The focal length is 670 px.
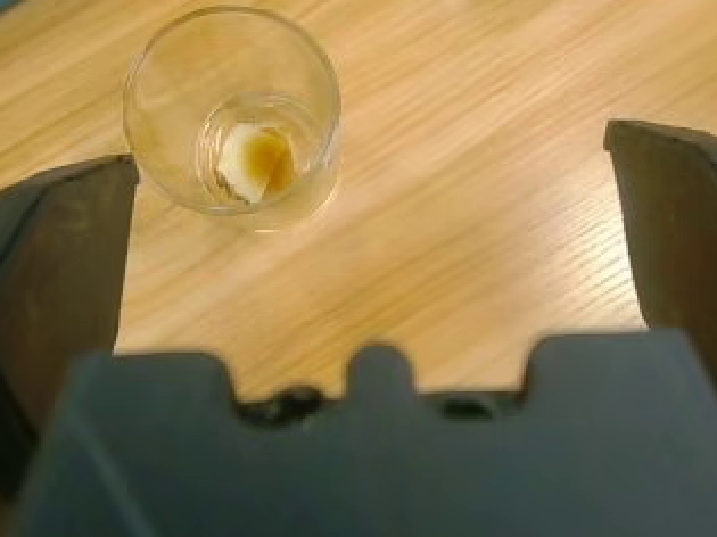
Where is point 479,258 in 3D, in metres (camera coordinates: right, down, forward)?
(0.052, -0.005, 0.294)

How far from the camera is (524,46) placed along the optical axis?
0.979ft

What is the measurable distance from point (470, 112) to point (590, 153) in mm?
56

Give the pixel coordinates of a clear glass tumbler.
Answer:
[235, 114]

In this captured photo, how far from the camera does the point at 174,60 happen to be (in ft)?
0.764

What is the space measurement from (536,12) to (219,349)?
8.13 inches

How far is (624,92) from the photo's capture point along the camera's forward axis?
0.297 m

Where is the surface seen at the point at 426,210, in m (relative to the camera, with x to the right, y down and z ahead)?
(0.030, -0.026, 0.295)

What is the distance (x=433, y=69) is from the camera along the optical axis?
0.298 metres

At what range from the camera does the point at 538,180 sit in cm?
29.5

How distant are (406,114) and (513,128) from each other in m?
0.048

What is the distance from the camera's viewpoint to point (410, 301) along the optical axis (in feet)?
0.962

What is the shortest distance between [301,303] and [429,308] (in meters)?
0.055

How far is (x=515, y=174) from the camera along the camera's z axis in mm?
295

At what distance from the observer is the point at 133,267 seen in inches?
11.69
